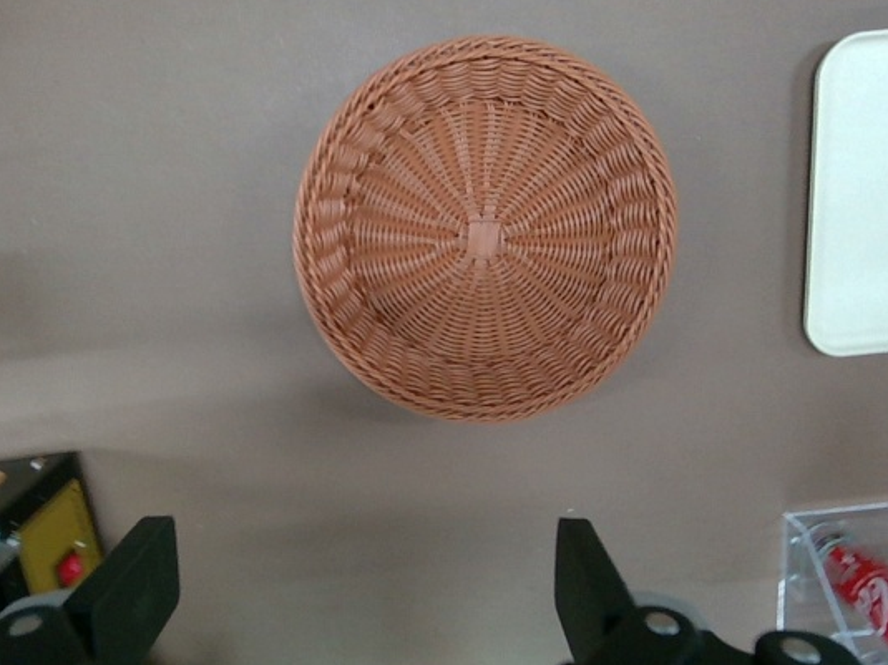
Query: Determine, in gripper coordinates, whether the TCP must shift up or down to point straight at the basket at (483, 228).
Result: up
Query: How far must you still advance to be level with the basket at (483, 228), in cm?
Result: 38.3
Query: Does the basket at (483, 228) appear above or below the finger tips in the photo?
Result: above
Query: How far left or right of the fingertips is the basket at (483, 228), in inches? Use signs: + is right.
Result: 2.6
